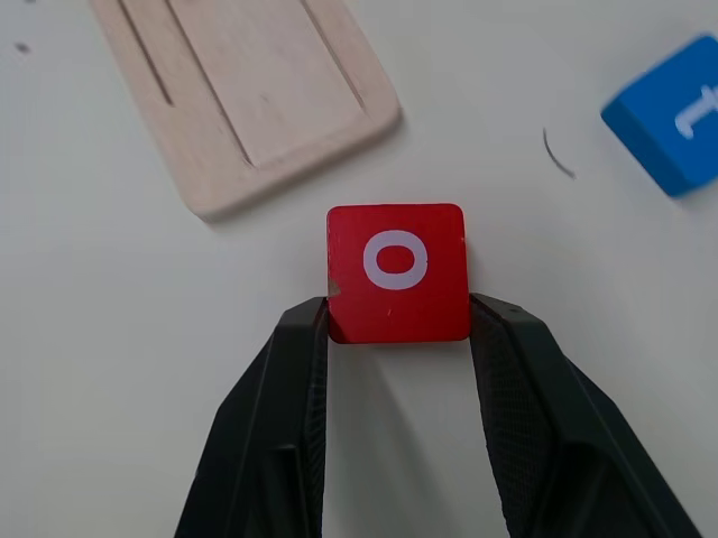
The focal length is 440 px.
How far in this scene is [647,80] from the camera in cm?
11.3

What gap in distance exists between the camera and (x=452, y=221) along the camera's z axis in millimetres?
98

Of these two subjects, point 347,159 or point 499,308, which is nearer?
point 499,308

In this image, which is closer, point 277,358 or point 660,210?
point 277,358

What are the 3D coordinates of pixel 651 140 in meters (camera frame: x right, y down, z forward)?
(0.077, -0.033, 0.112)

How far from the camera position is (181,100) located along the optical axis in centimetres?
12.1

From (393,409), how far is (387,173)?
6.2cm

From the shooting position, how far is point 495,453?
0.081m

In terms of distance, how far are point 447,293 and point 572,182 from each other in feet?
0.183

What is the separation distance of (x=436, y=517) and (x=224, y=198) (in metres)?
0.094

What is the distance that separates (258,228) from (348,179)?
27 millimetres

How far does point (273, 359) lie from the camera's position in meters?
0.072

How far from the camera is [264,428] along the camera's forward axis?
0.201 feet

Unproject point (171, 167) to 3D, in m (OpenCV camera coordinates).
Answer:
(-0.049, -0.027, 0.117)

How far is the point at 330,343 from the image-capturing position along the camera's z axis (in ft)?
0.366

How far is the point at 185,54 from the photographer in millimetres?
124

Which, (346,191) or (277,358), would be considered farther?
(346,191)

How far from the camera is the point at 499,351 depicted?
0.254 ft

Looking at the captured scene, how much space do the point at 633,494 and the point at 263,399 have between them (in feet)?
0.165

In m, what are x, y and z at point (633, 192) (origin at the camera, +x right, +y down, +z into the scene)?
(0.077, -0.021, 0.120)

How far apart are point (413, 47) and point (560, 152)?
0.051m
